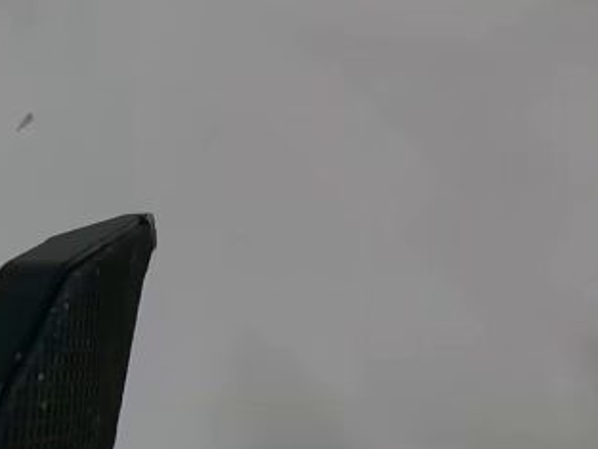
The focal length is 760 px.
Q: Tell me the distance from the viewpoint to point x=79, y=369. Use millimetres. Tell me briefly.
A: Approximately 77 mm.
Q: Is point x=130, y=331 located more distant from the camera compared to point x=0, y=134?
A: No
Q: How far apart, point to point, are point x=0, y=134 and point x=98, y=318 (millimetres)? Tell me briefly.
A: It's about 165 mm.
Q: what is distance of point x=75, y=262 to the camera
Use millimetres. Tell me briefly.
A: 79 mm from the camera.
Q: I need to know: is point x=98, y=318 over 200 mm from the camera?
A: No
